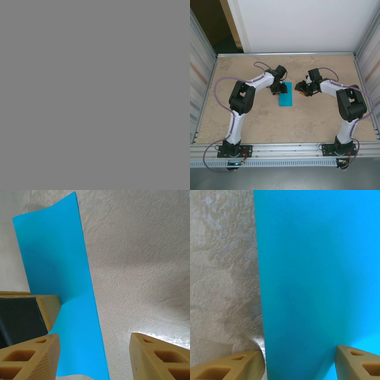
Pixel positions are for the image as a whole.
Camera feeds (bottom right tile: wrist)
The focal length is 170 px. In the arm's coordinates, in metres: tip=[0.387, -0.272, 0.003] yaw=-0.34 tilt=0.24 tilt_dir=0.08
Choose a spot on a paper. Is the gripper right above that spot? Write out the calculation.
Paper: pixel (330, 254)
Spot straight below the gripper: (295, 353)
Offset right in the picture: about 0.015 m
Offset up in the picture: about 0.054 m
Picture right, in the arm's axes = (cos(yaw), sin(yaw)) = (cos(-0.34), sin(-0.34)) = (0.943, -0.333)
Picture up, in the arm's axes = (-sin(yaw), cos(yaw)) = (0.333, 0.943)
Move = offset right * picture right + offset up * picture up = 0.015 * (0.943, -0.333) + 0.054 * (0.333, 0.943) = (0.032, 0.046) m
Target = tip + move = (0.387, -0.272) + (0.032, 0.046) = (0.419, -0.226) m
Distance to move = sqrt(0.032^2 + 0.046^2) = 0.056 m
Lined up (within 0.02 m)? 0.056 >= 0.02, so no
